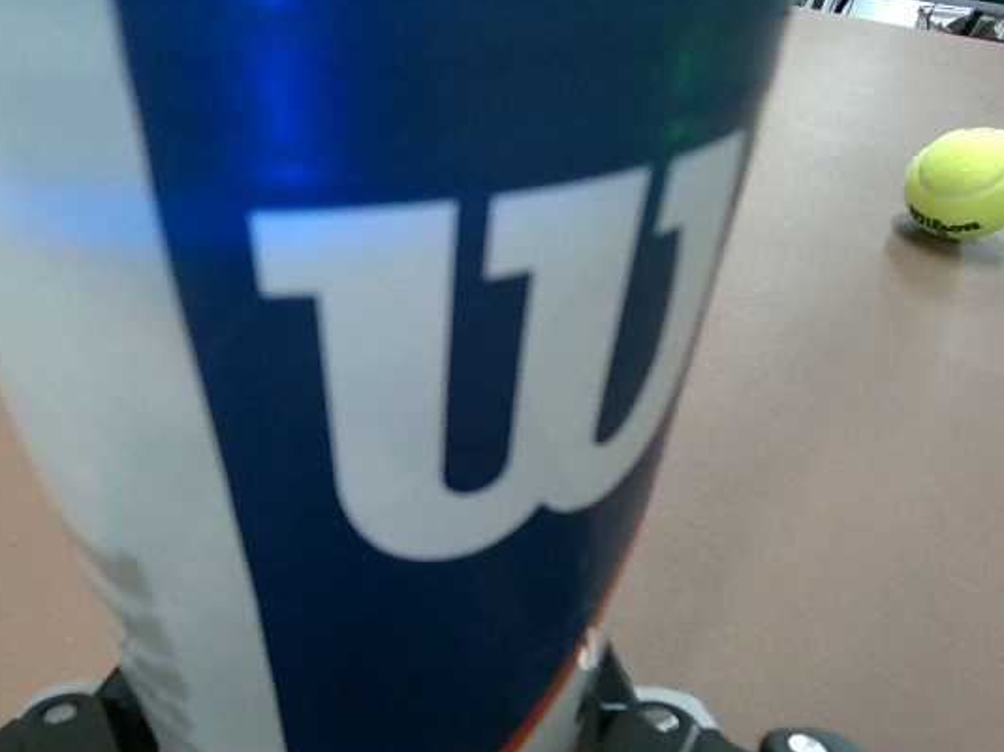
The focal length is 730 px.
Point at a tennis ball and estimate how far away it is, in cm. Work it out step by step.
Pixel: (963, 185)
Edge pixels: (964, 128), (964, 237)
Size in pixels = 237 - 128 = 109 px
Physical size ~ 6.7 cm
Depth = focal length * physical size / size in pixels = 730 * 6.7 / 109 = 44.9 cm
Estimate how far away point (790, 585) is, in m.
0.254
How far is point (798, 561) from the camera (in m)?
0.263
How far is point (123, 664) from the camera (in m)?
0.105
